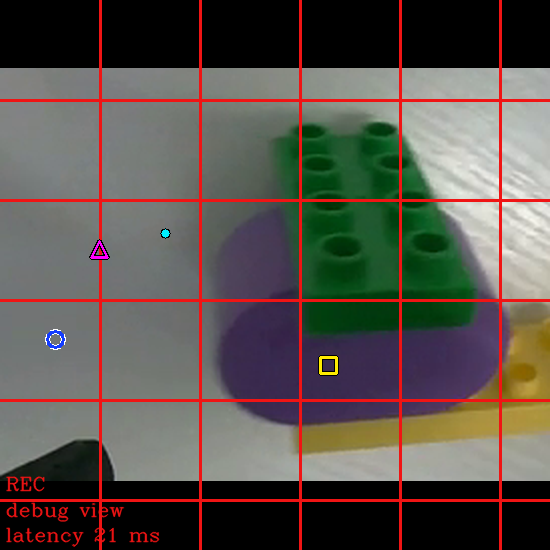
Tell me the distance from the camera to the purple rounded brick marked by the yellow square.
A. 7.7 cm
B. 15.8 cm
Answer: B.
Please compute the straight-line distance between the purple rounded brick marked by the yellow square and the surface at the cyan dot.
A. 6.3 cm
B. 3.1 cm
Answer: A.
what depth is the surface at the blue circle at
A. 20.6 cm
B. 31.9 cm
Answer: A.
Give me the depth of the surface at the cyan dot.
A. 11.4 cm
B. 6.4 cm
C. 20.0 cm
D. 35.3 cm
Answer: C.
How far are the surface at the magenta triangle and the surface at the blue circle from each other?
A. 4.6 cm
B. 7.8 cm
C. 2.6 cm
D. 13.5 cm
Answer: C.
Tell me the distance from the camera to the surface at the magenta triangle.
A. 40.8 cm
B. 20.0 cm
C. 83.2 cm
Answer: B.
